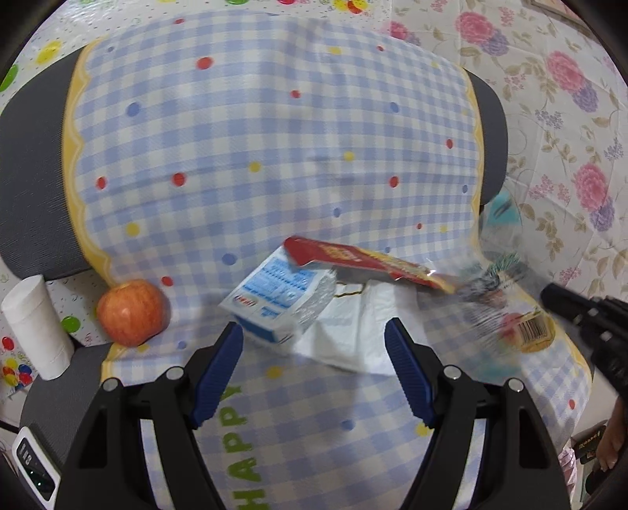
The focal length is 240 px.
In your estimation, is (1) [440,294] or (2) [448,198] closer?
(1) [440,294]

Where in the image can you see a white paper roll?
(33, 322)

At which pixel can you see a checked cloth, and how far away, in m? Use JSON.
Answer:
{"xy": [275, 157], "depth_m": 0.212}

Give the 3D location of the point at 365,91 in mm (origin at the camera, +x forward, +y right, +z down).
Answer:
(223, 61, -201)

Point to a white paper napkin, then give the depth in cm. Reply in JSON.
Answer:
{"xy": [353, 337], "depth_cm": 22.7}

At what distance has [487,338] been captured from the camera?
0.22 m

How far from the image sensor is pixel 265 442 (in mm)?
137

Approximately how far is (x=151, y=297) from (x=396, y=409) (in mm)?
250

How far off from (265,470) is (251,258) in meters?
0.20

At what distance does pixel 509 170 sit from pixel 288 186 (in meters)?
0.55

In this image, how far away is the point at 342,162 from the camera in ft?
0.82

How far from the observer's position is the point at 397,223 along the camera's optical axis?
1.055 feet

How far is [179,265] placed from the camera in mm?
234

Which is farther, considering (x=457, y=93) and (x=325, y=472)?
(x=457, y=93)

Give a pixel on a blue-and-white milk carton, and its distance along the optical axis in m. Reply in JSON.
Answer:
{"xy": [281, 300], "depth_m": 0.206}

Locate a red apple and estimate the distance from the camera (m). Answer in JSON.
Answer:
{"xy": [132, 312], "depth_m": 0.183}

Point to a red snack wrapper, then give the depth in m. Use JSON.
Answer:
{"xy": [361, 259], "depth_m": 0.244}

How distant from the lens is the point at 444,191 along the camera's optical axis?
0.32 meters

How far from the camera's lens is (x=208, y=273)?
0.25 metres

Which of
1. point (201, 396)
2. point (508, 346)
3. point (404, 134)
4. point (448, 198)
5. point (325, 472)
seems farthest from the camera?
point (448, 198)

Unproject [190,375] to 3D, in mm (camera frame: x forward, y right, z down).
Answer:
(71, -43, 39)

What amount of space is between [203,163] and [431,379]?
0.725ft

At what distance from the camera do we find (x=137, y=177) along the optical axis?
0.17 metres
